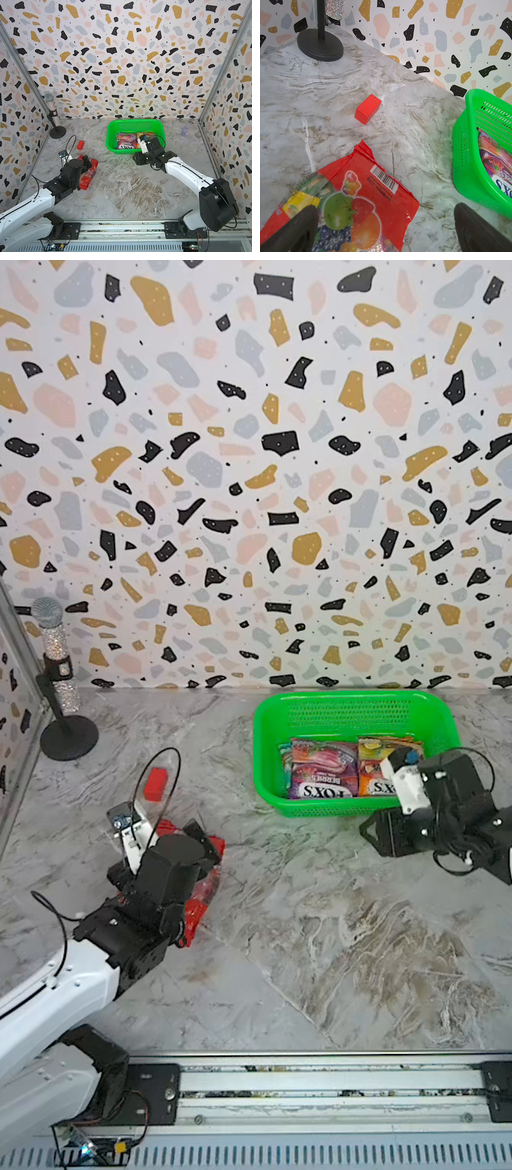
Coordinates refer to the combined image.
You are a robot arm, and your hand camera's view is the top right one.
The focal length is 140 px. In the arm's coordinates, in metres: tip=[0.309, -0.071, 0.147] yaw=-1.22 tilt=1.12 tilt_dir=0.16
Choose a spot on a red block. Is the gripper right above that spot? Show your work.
Red block: at (367, 109)
Spot straight below the gripper: (358, 222)
Offset right in the picture: about 0.003 m
Offset up in the picture: about 0.183 m
Picture right, in the arm's axes = (cos(yaw), sin(yaw)) = (cos(-1.22), sin(-1.22)) = (0.344, -0.939)
Picture up, in the arm's axes = (-sin(yaw), cos(yaw)) = (0.939, 0.344)
Move = offset right * picture right + offset up * picture up = 0.003 * (0.344, -0.939) + 0.183 * (0.939, 0.344) = (0.173, 0.060) m
Target = tip + move = (0.309, -0.071) + (0.173, 0.060) = (0.482, -0.011) m
Length of the move = sqrt(0.173^2 + 0.060^2) = 0.183 m
Lined up (within 0.02 m)? 0.183 >= 0.02, so no
